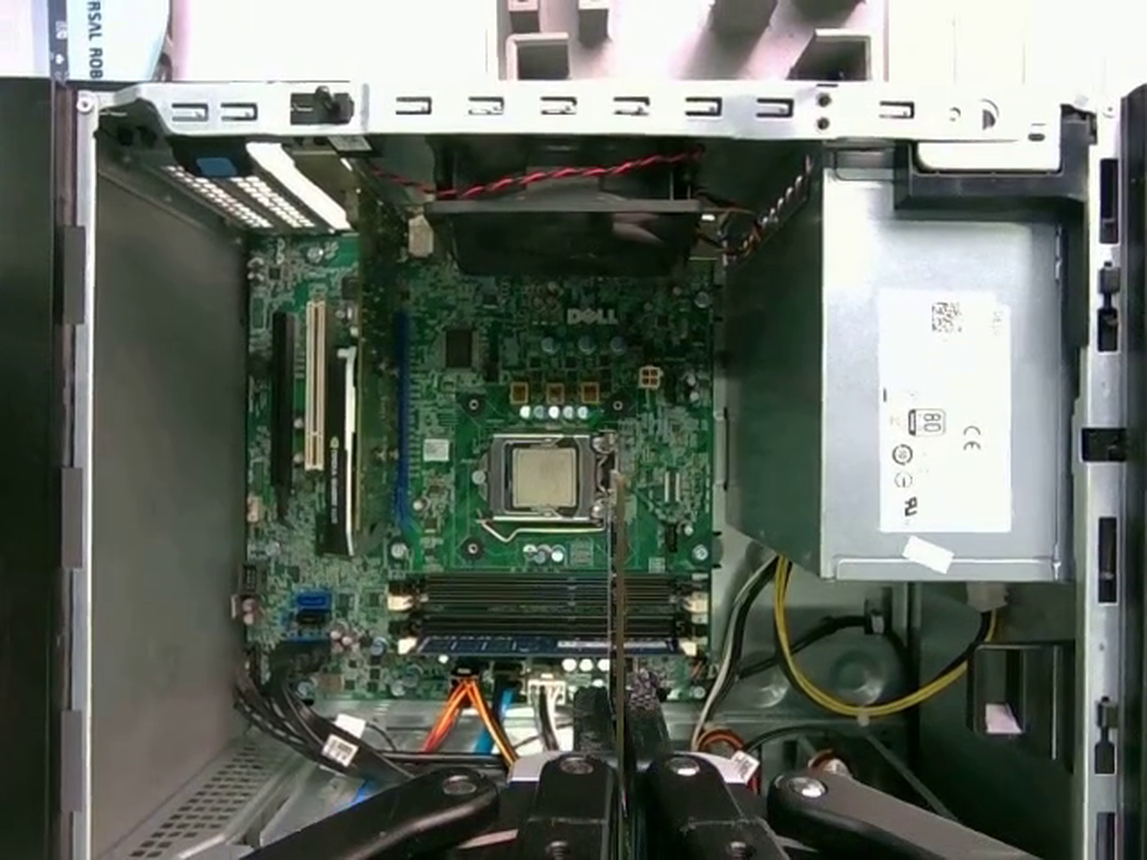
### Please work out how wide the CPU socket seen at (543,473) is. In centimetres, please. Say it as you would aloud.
Six centimetres.

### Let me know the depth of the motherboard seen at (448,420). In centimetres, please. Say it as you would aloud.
Thirty-seven centimetres.

